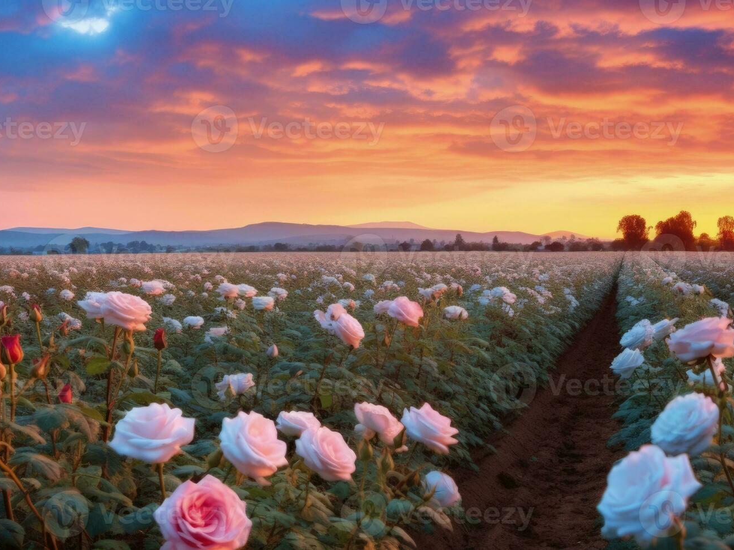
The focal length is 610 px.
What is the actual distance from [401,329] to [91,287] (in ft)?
28.1

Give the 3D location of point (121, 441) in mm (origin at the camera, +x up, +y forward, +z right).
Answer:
(-442, 1569, -652)

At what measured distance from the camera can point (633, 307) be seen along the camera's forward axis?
12.6 m

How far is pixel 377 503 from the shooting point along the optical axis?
2293mm

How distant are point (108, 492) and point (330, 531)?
0.85 meters

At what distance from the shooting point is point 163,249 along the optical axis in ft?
183

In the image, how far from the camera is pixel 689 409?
1.66 metres

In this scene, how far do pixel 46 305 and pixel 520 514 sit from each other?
906cm

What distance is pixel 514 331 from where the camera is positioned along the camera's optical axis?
28.8 feet

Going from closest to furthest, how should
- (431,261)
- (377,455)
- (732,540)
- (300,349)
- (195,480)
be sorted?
(732,540), (195,480), (377,455), (300,349), (431,261)

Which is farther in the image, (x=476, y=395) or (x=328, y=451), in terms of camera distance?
(x=476, y=395)

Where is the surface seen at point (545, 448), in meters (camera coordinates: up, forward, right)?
(-1.71, 6.09, 1.75)

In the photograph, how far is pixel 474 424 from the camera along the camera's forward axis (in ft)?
18.9

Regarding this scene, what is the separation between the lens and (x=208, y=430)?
4176 millimetres

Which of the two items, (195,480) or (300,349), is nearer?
(195,480)

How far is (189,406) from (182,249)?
5240 centimetres

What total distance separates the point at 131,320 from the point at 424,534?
8.38 ft

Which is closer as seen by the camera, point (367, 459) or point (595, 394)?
point (367, 459)

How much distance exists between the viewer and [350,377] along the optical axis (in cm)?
373

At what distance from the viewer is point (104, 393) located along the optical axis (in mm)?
4579

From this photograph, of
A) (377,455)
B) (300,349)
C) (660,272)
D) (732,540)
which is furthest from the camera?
(660,272)

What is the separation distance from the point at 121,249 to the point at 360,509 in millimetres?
48969

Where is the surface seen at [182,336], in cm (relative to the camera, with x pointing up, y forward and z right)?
(-61, 594, -184)
